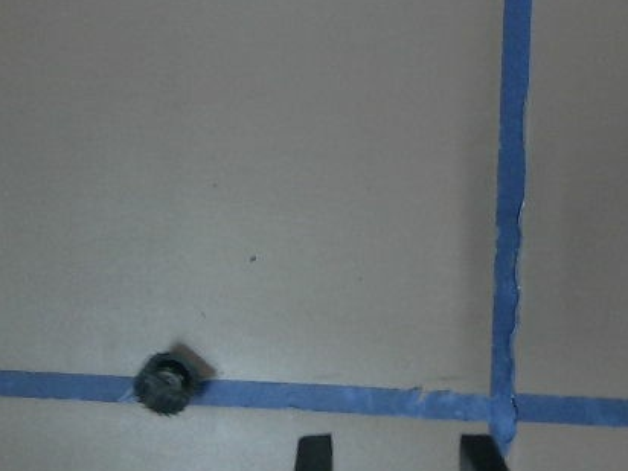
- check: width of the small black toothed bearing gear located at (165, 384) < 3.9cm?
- yes
